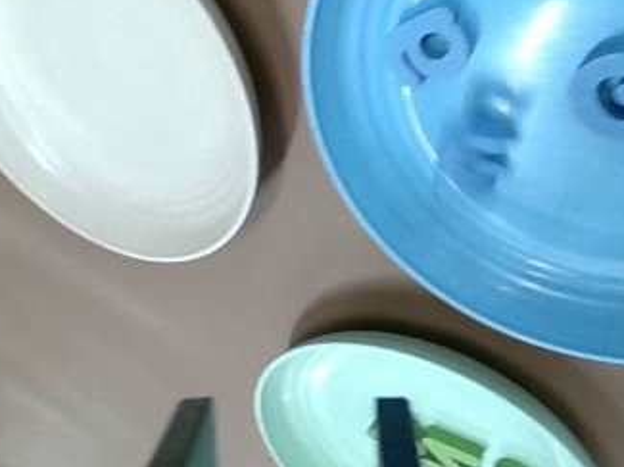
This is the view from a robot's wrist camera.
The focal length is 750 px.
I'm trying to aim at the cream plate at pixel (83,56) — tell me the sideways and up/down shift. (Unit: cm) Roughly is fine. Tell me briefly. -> I'd say 11 cm to the left and 9 cm up.
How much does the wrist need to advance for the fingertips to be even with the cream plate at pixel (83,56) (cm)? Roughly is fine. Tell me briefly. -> It's 19 cm.
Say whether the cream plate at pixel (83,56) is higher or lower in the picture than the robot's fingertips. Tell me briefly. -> In the picture, the cream plate at pixel (83,56) appears higher than the robot's fingertips.
